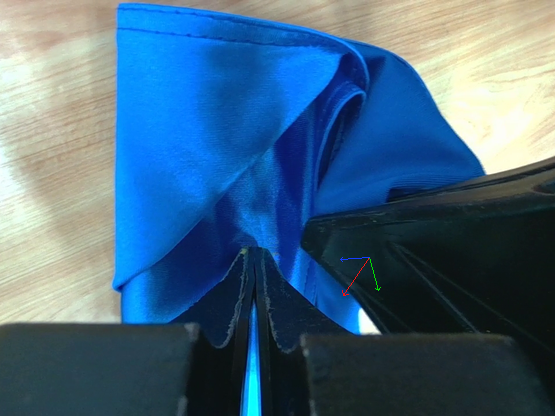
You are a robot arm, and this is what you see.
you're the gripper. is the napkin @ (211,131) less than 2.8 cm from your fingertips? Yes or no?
No.
